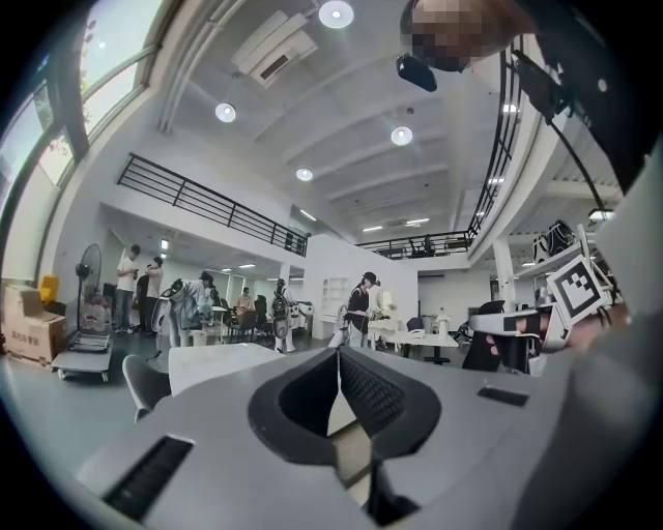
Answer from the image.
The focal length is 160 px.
Along the viewing direction, how far away is point [321, 147]?

It's roughly 14.4 feet from the lens.

Looking at this photo, what's the depth of point [262, 339]?

About 11.6 feet from the camera.

Does the camera see point [309, 189] from a shorter distance than point [463, 317]? Yes or no?

No.

Out of point [293, 192] and point [399, 316], which is closer in?

Point [399, 316], it seems.

